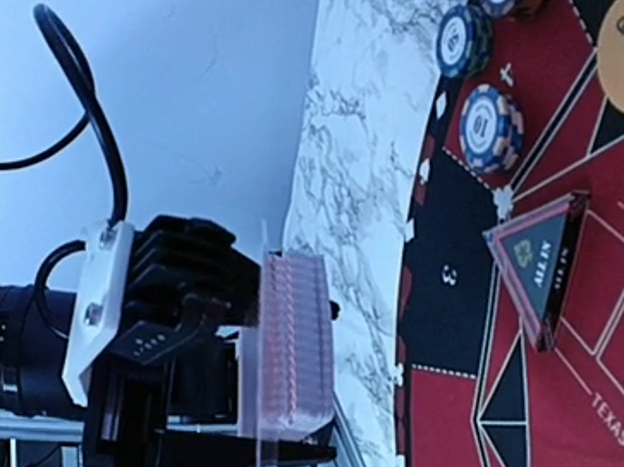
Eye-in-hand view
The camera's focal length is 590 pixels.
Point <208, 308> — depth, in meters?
I'd estimate 0.155 m.
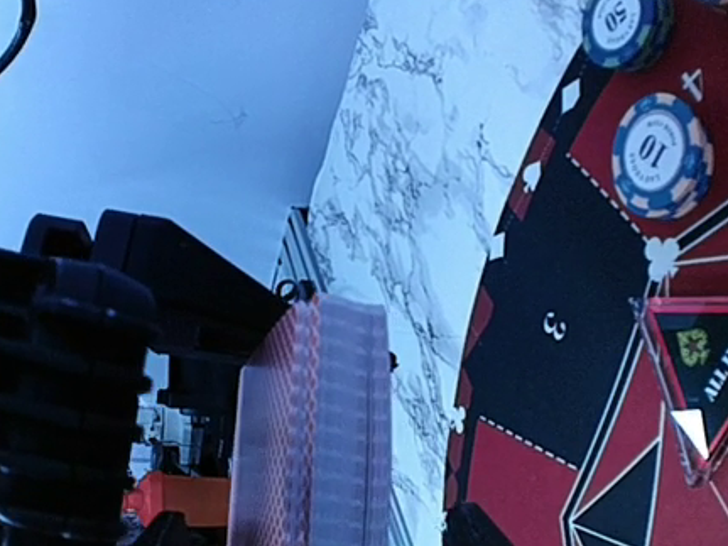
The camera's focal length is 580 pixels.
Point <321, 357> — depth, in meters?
I'd estimate 0.102 m.
